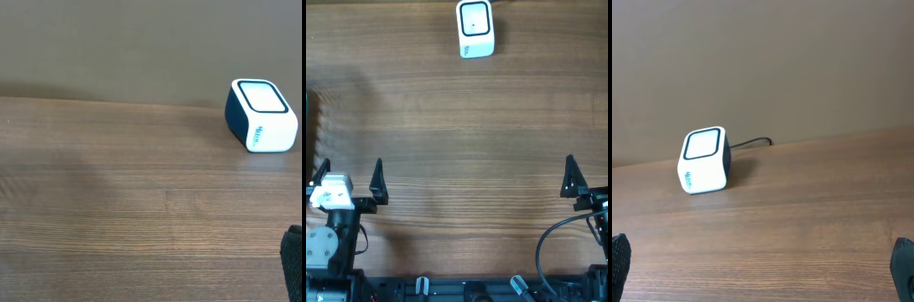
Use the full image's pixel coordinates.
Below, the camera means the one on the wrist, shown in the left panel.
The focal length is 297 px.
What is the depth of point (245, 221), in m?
0.349
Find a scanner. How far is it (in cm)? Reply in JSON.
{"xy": [262, 115], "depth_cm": 47.4}
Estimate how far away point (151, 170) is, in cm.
42.6
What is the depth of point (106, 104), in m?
0.619
